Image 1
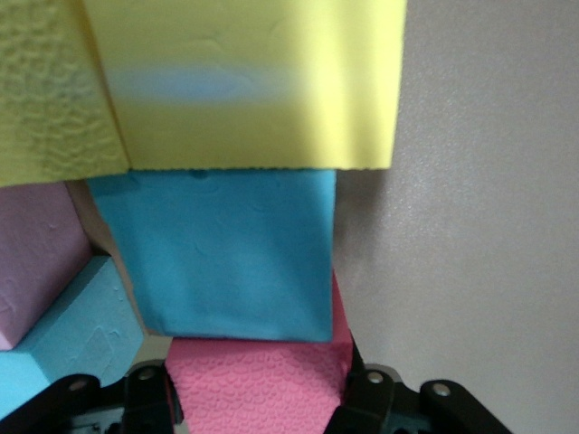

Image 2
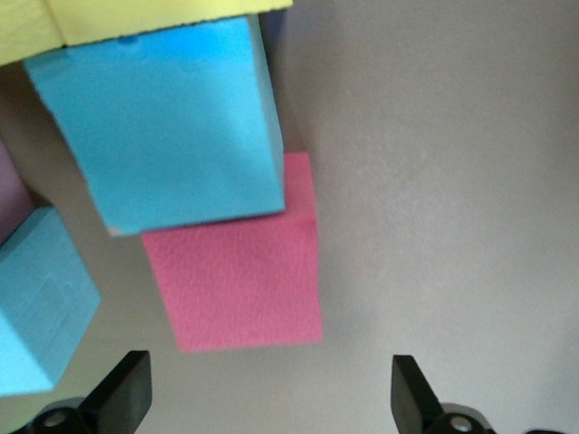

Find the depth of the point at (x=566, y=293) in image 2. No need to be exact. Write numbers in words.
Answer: two hundred thirty-one millimetres
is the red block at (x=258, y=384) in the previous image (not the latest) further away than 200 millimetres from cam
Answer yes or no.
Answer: no
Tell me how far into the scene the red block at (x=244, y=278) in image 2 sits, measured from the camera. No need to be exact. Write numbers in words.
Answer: one hundred forty-six millimetres
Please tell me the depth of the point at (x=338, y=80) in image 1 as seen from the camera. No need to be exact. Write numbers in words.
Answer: sixty-seven millimetres
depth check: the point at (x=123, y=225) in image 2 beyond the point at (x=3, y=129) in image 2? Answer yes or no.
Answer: no
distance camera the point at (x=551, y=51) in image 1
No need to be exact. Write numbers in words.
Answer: one hundred twelve millimetres
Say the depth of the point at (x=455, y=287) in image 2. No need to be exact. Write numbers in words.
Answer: two hundred twenty-seven millimetres
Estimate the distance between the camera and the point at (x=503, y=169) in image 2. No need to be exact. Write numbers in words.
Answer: one hundred eighty-nine millimetres
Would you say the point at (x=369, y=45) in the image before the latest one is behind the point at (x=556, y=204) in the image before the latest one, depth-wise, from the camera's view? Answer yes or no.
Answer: no
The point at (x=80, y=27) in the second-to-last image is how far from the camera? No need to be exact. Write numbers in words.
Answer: sixty-five millimetres
